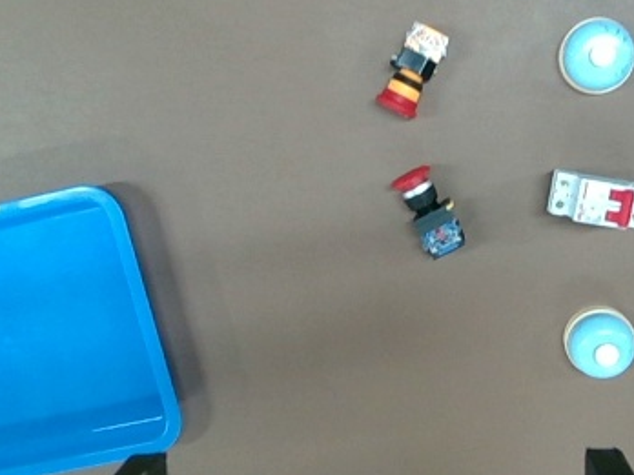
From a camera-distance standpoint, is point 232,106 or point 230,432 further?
point 230,432

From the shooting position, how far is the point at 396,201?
2.108 ft

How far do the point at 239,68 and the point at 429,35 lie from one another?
0.18m

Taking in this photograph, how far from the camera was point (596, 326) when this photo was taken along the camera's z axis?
0.60 metres

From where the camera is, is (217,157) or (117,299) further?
(117,299)

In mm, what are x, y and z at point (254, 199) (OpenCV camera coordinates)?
(-56, -36, 670)

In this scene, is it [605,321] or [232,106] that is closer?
[605,321]

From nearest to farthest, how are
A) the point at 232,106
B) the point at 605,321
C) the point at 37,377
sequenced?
the point at 605,321
the point at 232,106
the point at 37,377

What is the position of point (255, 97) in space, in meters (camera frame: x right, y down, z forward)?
(-0.054, -0.128, 0.652)

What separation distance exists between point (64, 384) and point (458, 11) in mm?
525

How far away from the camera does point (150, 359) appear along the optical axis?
0.72 m

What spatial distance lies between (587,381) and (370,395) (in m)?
0.21

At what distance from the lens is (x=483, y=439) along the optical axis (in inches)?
26.34

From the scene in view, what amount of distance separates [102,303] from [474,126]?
39.5 centimetres

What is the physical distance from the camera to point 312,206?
66.0 cm

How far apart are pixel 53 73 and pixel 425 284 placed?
1.303ft

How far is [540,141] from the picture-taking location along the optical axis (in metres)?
0.60

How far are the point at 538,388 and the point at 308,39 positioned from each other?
38.7 centimetres

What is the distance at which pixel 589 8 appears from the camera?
57.5 centimetres

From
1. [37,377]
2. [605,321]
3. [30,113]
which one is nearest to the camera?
[605,321]

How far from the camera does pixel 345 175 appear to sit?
64.8 centimetres

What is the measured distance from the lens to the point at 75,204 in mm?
691

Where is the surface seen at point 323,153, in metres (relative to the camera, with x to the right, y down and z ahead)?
(0.007, -0.077, 0.648)
